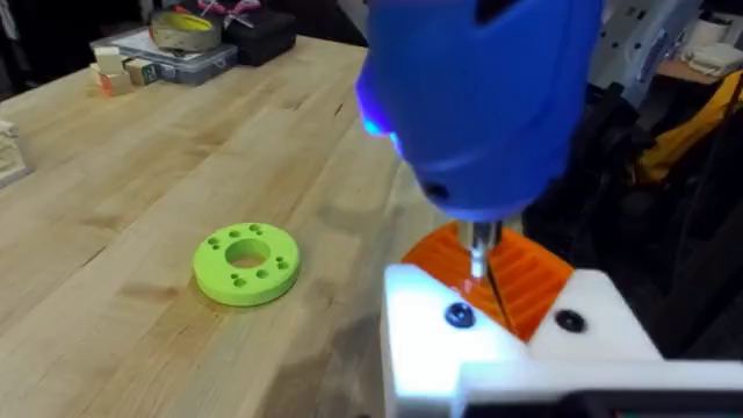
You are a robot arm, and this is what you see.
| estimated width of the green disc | 8.4 centimetres |
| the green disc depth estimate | 34.3 centimetres |
